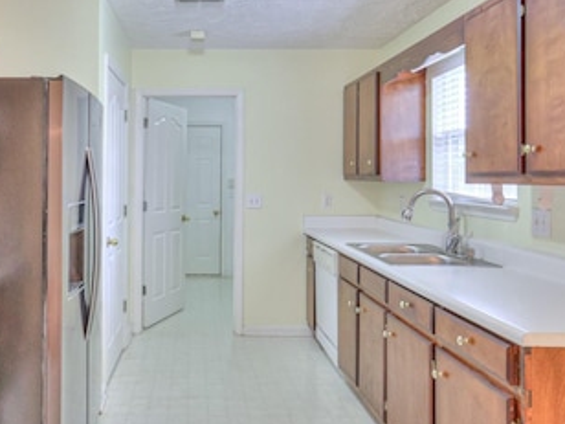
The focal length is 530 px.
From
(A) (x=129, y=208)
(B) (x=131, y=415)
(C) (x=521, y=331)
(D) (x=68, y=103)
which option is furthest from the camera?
(A) (x=129, y=208)

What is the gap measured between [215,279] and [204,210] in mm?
920

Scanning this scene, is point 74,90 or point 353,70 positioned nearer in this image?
point 74,90

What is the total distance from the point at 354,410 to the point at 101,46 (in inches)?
97.0

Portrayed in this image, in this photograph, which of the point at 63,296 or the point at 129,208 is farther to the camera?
the point at 129,208

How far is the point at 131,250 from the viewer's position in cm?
410

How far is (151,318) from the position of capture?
4.44m

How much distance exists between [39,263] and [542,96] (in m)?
1.87

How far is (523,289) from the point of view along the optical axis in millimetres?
2241

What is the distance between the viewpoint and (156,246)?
4441mm

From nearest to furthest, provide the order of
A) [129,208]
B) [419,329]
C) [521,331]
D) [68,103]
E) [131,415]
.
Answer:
[521,331]
[68,103]
[419,329]
[131,415]
[129,208]

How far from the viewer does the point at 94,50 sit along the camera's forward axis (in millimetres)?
2739

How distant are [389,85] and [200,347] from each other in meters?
2.31

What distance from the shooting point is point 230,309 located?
524 centimetres

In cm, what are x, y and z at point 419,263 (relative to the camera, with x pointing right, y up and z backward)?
(71, -27, -314)

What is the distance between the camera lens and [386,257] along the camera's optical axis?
10.1 feet

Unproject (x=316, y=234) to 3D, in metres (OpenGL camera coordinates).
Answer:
(0.22, -0.16, -4.23)

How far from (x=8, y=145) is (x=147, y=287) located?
263 cm

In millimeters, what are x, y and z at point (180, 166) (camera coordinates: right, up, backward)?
(-998, 443, -5025)

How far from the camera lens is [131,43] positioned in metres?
3.89

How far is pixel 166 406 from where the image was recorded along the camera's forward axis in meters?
3.00

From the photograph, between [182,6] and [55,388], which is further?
[182,6]

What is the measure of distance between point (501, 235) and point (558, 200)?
45 cm
